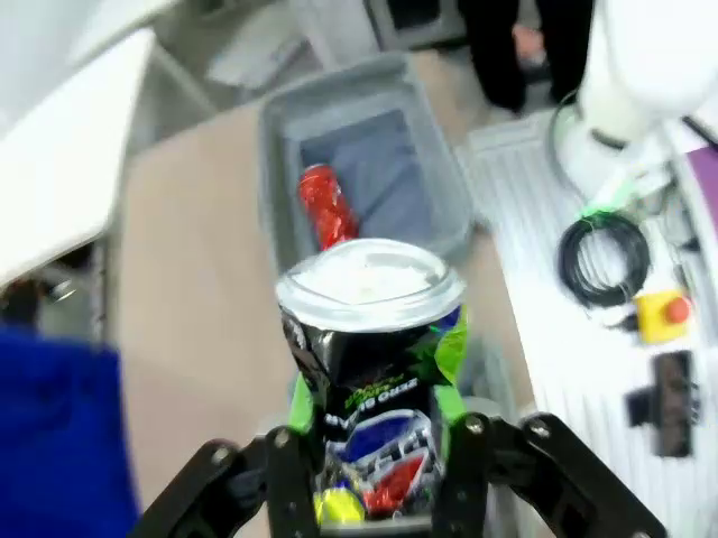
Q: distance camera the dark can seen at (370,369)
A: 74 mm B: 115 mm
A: B
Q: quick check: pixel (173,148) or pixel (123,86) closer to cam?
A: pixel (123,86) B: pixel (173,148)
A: B
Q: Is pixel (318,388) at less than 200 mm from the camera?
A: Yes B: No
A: A
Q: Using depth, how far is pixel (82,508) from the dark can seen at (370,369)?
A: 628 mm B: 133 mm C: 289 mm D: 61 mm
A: A
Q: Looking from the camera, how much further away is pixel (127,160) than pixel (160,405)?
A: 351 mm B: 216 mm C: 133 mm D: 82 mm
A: B
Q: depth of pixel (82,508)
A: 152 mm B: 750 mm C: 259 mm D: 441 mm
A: D
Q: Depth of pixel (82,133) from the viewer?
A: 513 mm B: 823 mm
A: B
